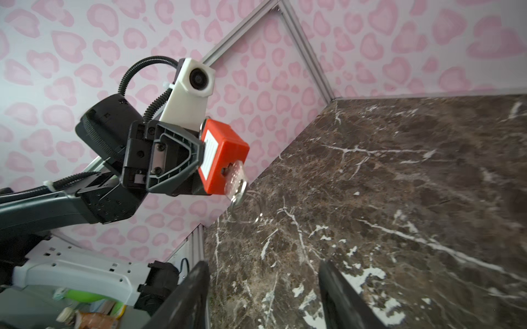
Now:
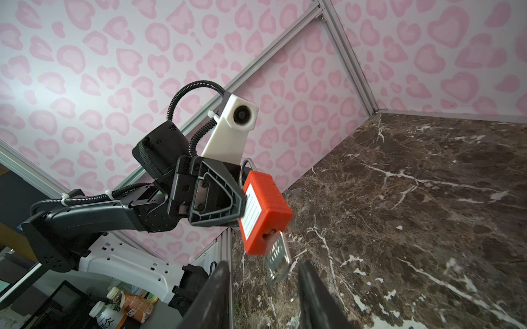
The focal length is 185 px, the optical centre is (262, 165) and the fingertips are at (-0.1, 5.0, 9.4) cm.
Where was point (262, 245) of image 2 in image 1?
[221, 182]
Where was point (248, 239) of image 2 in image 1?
[207, 179]
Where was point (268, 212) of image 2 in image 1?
[224, 142]
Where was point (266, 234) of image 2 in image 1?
[226, 170]
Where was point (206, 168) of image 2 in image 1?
[162, 129]
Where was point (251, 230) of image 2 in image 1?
[210, 169]
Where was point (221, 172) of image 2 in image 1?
[179, 131]
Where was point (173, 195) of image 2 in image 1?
[125, 161]
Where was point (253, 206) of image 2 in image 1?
[211, 147]
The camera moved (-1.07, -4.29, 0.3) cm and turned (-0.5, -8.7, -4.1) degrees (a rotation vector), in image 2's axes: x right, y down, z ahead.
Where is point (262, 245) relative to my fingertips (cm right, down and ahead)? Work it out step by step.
In image 1: (221, 182)
Lens distortion: small
Without the rotation = (221, 182) rotated by (0.5, 8.7, 4.1) degrees = (249, 178)
Shift in y = 178 − 245 = -67 px
Pixels from centre = 178 − 165 = 13 px
Depth = (focal length × move down − pixels from centre × move ahead) ÷ shift = (185 × (-4.29) − 13 × 0.3) ÷ (-67) = (-793.65 − 3.9) ÷ (-67) = -797.55 ÷ (-67) = 11.9 cm
Right of the camera ≈ 0.0 cm
Down from the camera ≈ 4.9 cm
Offset = (right, down, depth) − fingertips = (0.0, 4.9, 11.9) − (-0.1, 5.0, 9.4) = (0.1, -0.1, 2.5) cm
Between the fingers? no
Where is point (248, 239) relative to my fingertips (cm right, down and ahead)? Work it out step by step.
In image 1: (207, 179)
Lens distortion: small
Without the rotation = (207, 179) rotated by (0.5, 8.7, 4.1) degrees = (236, 174)
Shift in y = 174 − 239 = -65 px
Pixels from centre = 174 − 165 = 9 px
Depth = (focal length × move down − pixels from centre × move ahead) ÷ shift = (185 × (-4.29) − 9 × 0.3) ÷ (-65) = (-793.65 − 2.7) ÷ (-65) = -796.35 ÷ (-65) = 12.3 cm
Right of the camera ≈ -0.9 cm
Down from the camera ≈ 4.7 cm
Offset = (right, down, depth) − fingertips = (-0.9, 4.7, 12.3) − (-0.1, 5.0, 9.4) = (-0.8, -0.3, 2.9) cm
Between the fingers? no
